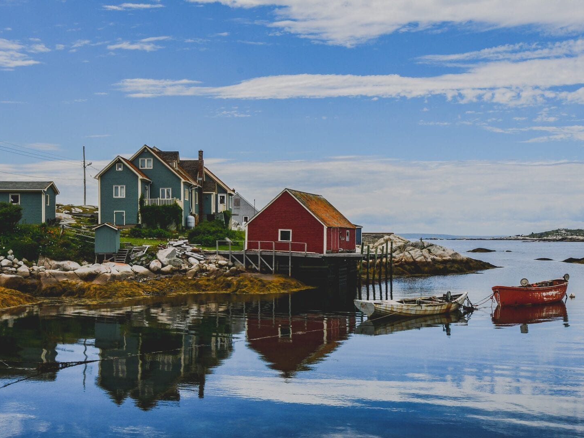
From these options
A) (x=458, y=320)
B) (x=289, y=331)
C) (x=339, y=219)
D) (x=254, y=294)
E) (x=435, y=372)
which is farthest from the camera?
(x=339, y=219)

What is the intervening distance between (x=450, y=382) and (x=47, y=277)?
27.2 m

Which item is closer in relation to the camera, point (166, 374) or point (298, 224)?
point (166, 374)

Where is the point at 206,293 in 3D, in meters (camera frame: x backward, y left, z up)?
(-39.07, 5.52, -4.81)

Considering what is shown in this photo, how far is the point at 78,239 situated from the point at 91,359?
2699 centimetres

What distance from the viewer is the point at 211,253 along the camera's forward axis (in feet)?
149

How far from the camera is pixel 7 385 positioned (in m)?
15.6

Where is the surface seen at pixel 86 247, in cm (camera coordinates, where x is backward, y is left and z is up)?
(-4219, 1439, -203)

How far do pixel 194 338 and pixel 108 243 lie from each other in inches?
830

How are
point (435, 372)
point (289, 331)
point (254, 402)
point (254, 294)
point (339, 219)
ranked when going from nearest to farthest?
point (254, 402), point (435, 372), point (289, 331), point (254, 294), point (339, 219)

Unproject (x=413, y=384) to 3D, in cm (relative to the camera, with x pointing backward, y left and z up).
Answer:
(-1680, -334, -457)

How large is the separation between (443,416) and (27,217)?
145 feet

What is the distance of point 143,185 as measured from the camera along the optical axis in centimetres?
5440

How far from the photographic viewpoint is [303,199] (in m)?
45.3

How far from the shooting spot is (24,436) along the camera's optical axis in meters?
12.4

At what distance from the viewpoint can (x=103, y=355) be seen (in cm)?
1948

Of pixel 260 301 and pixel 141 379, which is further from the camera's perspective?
pixel 260 301

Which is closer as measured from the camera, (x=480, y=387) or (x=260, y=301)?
(x=480, y=387)

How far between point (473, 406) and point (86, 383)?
9995 mm

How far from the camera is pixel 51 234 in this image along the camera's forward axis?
44.0m

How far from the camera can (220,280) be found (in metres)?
41.0

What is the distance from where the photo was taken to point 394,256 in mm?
67773

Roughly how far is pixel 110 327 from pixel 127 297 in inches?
406
